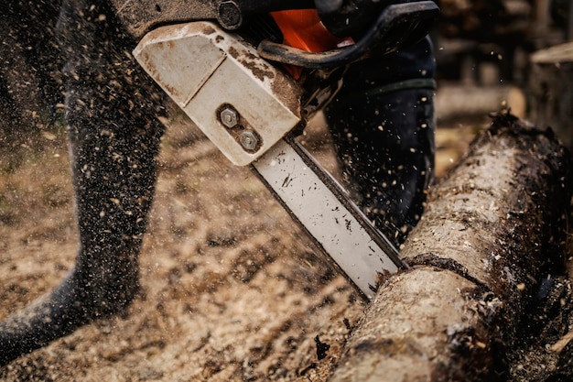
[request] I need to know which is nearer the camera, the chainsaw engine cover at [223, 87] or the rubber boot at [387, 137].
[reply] The chainsaw engine cover
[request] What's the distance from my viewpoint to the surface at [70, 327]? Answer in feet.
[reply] ~4.0 ft
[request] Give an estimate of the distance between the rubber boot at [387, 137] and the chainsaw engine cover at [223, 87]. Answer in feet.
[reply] ~1.4 ft
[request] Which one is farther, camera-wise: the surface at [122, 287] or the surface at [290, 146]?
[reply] The surface at [122, 287]
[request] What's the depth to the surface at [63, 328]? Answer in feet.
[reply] ~4.0 ft
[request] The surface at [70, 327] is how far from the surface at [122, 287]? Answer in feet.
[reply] ~0.3 ft
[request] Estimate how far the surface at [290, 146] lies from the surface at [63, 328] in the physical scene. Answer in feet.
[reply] ~1.6 ft
